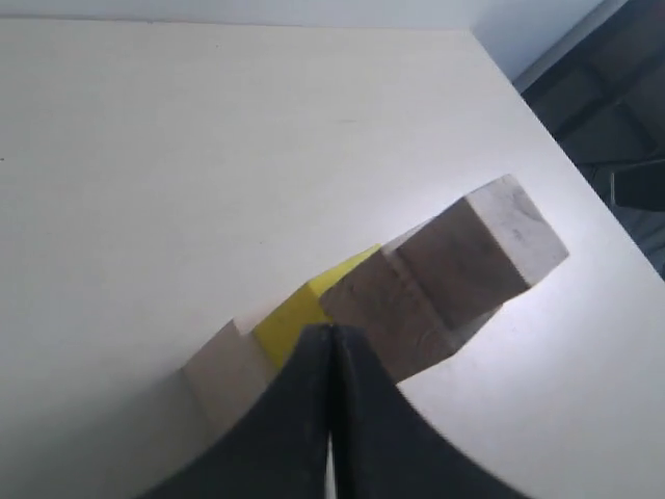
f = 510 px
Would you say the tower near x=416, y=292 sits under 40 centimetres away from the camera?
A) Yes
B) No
A
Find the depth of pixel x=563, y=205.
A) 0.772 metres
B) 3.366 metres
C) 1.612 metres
A
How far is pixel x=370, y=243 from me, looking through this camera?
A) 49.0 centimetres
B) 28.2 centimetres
A
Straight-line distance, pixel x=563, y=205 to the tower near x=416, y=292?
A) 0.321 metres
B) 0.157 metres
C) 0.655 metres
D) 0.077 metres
C
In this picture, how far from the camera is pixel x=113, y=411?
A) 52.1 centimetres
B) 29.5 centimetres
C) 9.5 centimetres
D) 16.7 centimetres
B
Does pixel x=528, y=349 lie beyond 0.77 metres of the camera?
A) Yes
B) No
B
